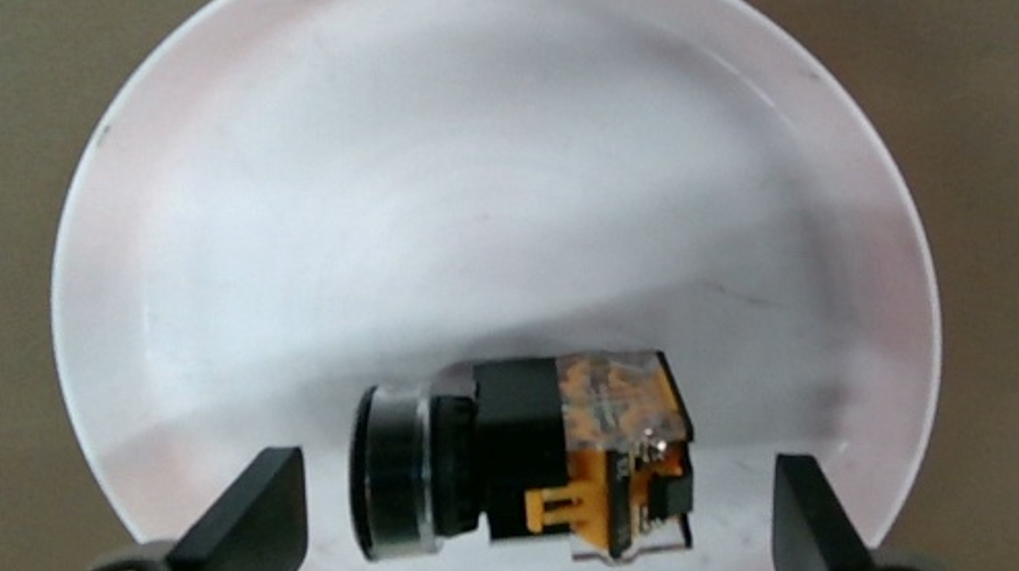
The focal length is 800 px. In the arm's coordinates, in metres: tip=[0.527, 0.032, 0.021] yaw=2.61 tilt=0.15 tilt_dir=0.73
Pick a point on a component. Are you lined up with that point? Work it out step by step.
Component: pixel (574, 442)
Going straight down, the gripper lands at: (546, 473)
Error right in the picture ≈ 0.006 m
Error up in the picture ≈ 0.012 m
Picture right, in the arm's axes = (cos(yaw), sin(yaw)) = (cos(2.61), sin(2.61)) = (-0.862, 0.507)
Picture up, in the arm's axes = (-sin(yaw), cos(yaw)) = (-0.507, -0.862)
Move = error right × picture right + error up × picture up = 0.006 × (-0.862, 0.507) + 0.012 × (-0.507, -0.862) = (-0.011, -0.007) m
New position = tip + move = (0.527, 0.032) + (-0.011, -0.007) = (0.516, 0.025) m
Distance to move = √((-0.011)² + (-0.007)²) = 0.013 m
Lined up (within 0.02 m)? 0.013 < 0.02, so yes
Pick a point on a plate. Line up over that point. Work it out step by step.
Plate: pixel (436, 147)
Going straight down, the gripper lands at: (546, 473)
Error right in the picture ≈ -0.024 m
Error up in the picture ≈ 0.063 m
Picture right, in the arm's axes = (cos(yaw), sin(yaw)) = (cos(2.61), sin(2.61)) = (-0.862, 0.507)
Picture up, in the arm's axes = (-sin(yaw), cos(yaw)) = (-0.507, -0.862)
Move = error right × picture right + error up × picture up = -0.024 × (-0.862, 0.507) + 0.063 × (-0.507, -0.862) = (-0.011, -0.066) m
New position = tip + move = (0.527, 0.032) + (-0.011, -0.066) = (0.516, -0.034) m
Distance to move = √((-0.011)² + (-0.066)²) = 0.067 m
Lined up before moving (within 0.02 m)? 0.067 ≥ 0.02, so no
